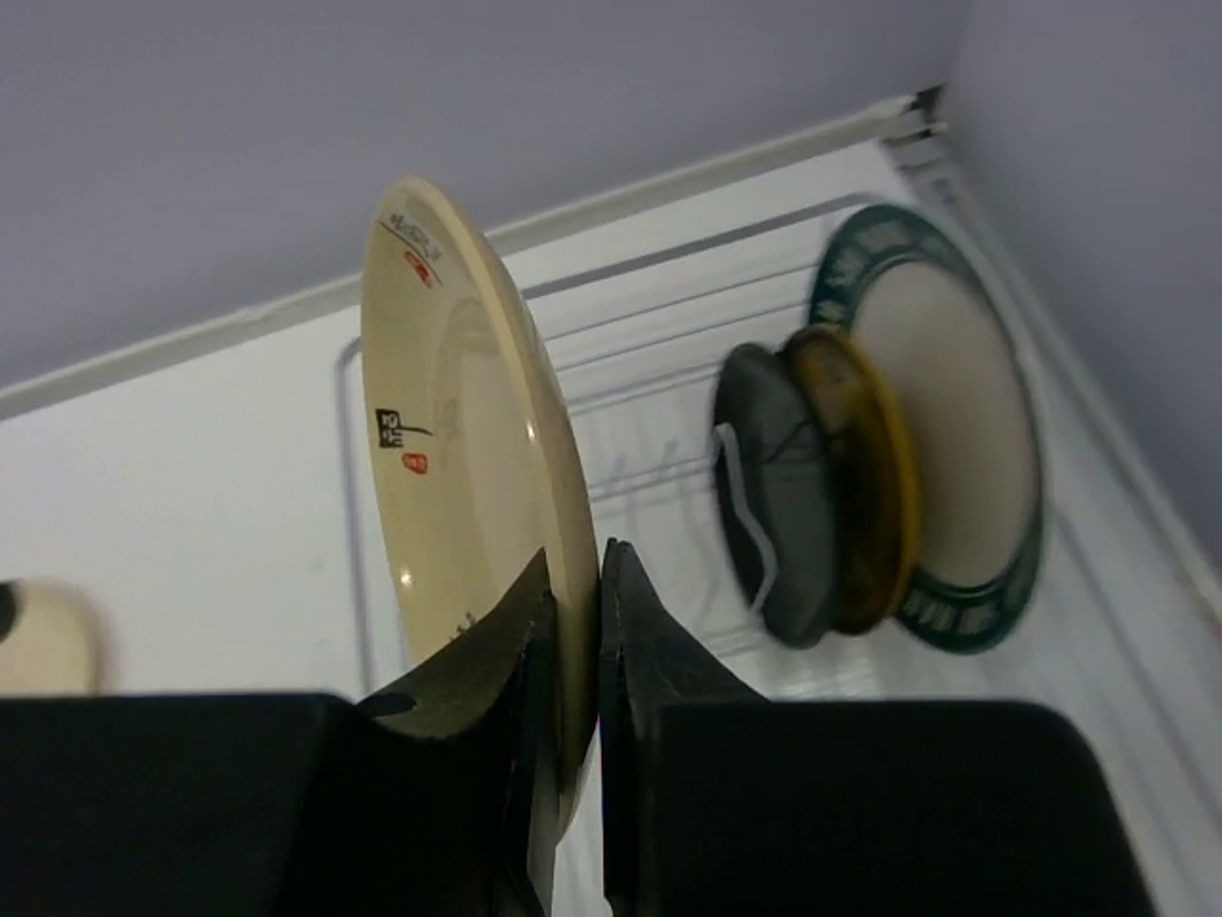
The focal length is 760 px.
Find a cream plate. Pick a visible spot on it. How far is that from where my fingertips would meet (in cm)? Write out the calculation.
Where the fingertips would meet: at (588, 561), depth ≈ 14.9 cm
Cream plate: at (898, 285), depth ≈ 33.4 cm
Forward = object depth - fingertip depth = 33.4 - 14.9 = 18.5 cm
Right of the fingertips ≈ 13.1 cm
Down from the fingertips ≈ -9.8 cm
Straight-line distance = √(forward² + right² + down²) = √(18.5² + 13.1² + (-9.8)²) = 24.7 cm
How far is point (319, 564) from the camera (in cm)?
47.2
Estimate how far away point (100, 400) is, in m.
0.554
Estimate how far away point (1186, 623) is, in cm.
39.1
